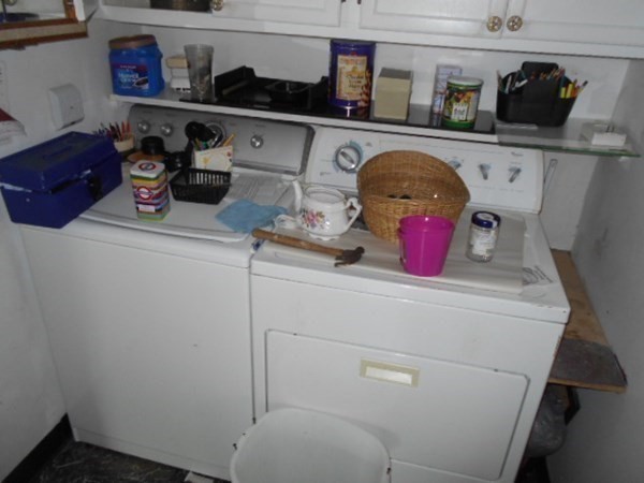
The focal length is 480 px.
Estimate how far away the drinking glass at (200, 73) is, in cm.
153.4
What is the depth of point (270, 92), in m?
1.556
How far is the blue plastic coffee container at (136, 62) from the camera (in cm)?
160.3
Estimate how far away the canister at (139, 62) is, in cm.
160.3
